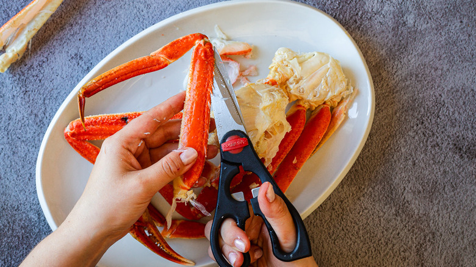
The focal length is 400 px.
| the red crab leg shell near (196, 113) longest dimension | 14.0 cm |
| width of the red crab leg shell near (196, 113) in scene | 2.3 cm |
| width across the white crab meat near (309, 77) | 5.7 cm |
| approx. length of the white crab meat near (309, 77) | 8.7 cm |
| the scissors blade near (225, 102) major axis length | 7.5 cm |
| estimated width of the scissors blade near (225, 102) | 2.2 cm |
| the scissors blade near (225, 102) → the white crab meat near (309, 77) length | 10.5 cm |
